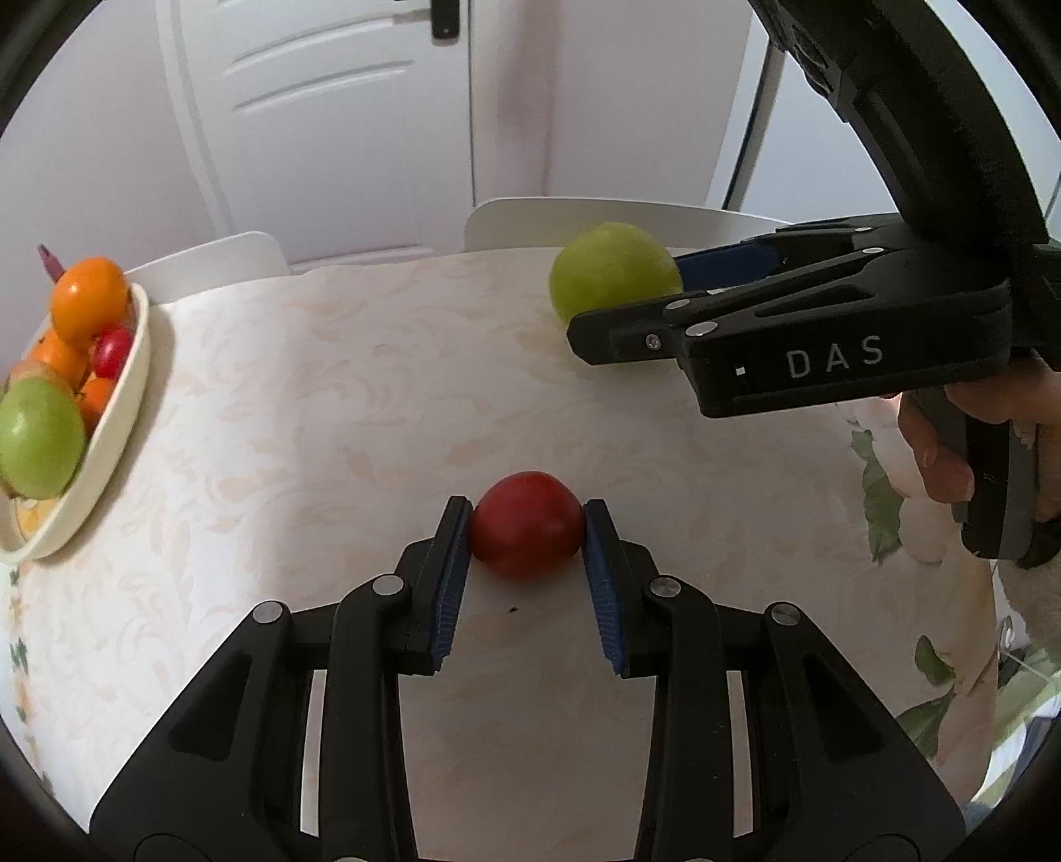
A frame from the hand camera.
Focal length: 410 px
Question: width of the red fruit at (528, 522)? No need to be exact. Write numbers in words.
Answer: three centimetres

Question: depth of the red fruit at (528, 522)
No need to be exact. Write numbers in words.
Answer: ten centimetres

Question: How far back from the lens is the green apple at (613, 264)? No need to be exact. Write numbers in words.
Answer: fourteen centimetres

